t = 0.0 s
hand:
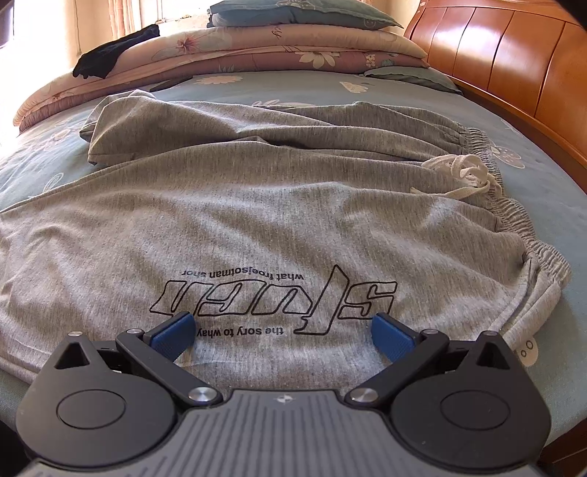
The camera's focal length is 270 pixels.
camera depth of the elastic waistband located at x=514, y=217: 18.4 centimetres
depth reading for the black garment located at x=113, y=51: 65.6 centimetres
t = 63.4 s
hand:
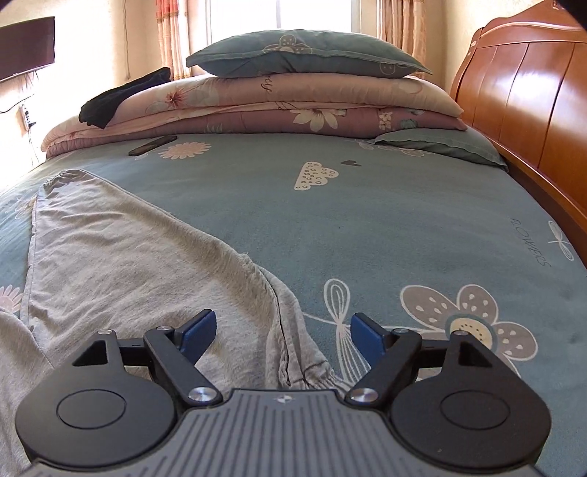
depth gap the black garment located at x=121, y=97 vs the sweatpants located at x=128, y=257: 48.7 centimetres
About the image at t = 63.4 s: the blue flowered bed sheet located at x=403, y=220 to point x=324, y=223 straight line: 11.2 centimetres
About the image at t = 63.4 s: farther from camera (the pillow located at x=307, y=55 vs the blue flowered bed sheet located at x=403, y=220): the pillow
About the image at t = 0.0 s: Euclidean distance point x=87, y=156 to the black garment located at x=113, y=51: 75.2 centimetres
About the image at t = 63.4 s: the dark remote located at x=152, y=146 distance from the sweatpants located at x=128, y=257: 58.0 centimetres
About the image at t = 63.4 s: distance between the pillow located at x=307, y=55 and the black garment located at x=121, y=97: 70.7 centimetres
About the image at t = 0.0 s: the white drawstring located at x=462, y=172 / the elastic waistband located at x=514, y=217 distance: 6.9 centimetres
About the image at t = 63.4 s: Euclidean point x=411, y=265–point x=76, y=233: 49.1 centimetres
